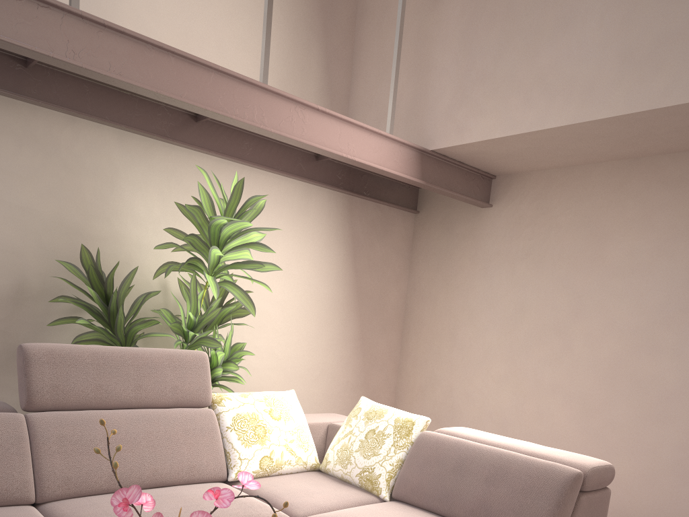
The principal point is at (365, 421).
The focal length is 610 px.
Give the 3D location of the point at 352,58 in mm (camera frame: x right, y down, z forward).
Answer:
(-85, -2527, 4245)

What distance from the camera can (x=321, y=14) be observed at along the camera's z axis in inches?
158

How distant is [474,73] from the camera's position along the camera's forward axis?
3503 millimetres

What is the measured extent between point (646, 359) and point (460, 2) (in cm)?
234

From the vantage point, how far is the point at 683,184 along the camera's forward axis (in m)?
3.34

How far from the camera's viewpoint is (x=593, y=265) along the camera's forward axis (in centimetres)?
373

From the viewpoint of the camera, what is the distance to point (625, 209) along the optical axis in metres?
3.58

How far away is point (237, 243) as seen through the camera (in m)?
3.18

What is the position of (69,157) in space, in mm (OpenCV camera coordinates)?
(-1497, -1335, 3090)

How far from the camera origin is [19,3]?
225cm

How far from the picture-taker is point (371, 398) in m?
4.83

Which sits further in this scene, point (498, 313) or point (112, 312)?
point (498, 313)

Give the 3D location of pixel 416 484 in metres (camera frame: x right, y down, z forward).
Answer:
(0.22, 0.27, 2.64)

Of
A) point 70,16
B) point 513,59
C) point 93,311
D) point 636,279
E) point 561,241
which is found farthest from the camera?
point 561,241

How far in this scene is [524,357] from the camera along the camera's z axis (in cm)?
411

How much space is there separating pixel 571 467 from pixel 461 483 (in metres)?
0.44

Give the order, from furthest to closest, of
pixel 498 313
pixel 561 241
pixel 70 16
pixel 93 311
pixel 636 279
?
pixel 498 313 → pixel 561 241 → pixel 636 279 → pixel 93 311 → pixel 70 16

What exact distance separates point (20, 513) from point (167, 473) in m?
0.59

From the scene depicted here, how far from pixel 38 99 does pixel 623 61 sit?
2.80 meters

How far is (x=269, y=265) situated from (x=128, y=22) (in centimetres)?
153

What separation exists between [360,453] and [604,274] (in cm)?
198

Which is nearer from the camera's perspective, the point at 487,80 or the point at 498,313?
the point at 487,80
